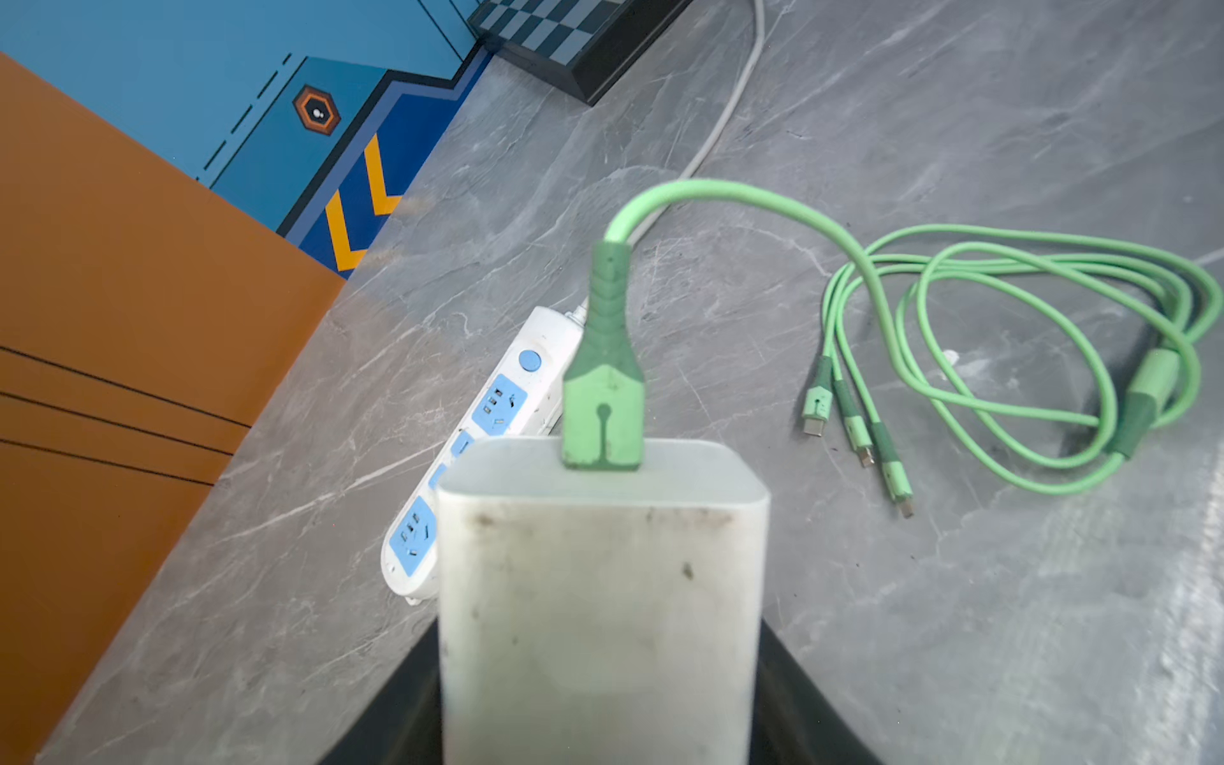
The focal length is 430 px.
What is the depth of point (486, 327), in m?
0.359
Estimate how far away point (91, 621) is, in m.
0.455
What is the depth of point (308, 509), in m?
0.375
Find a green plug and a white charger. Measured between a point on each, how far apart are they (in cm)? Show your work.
Green plug: at (603, 413), depth ≈ 7.6 cm
White charger: at (596, 596), depth ≈ 6.4 cm
Gap in the image plane ≈ 2.5 cm
Depth gap = 7.6 - 6.4 = 1.2 cm
Straight-line distance = √(gap in the image plane² + depth gap²) = √(2.5² + 1.2²) = 2.8 cm
